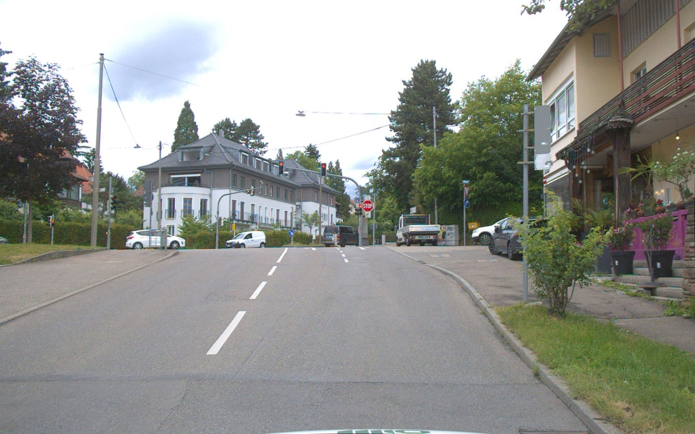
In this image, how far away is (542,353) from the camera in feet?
21.1

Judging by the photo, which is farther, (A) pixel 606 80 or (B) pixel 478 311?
(A) pixel 606 80

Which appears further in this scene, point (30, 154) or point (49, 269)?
point (30, 154)

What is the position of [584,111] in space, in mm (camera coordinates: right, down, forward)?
(7877, -3320, 19911)

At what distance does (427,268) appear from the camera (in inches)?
732

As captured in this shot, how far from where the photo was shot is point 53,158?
25.0 metres

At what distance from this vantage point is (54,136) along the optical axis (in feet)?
80.8

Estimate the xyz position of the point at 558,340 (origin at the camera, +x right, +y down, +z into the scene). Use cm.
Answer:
(230, 136, 654)

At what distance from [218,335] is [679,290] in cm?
805

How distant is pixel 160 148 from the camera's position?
180ft

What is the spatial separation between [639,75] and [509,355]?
51.1 ft

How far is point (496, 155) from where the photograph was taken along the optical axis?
1455 inches

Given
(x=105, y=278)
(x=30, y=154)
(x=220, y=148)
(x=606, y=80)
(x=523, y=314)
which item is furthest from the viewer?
(x=220, y=148)

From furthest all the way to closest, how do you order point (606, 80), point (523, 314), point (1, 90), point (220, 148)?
point (220, 148) → point (1, 90) → point (606, 80) → point (523, 314)

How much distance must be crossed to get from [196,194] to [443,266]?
182 ft

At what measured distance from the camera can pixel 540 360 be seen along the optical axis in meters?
6.13

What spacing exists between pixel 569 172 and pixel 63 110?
19.7 m

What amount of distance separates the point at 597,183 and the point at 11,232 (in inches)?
1835

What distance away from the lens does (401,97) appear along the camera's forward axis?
183ft

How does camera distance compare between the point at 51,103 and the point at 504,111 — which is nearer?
the point at 51,103

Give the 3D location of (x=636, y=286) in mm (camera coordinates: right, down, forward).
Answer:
(5919, 1463, 12207)

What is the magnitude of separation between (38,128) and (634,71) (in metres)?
23.5

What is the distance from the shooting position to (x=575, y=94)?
65.8 ft
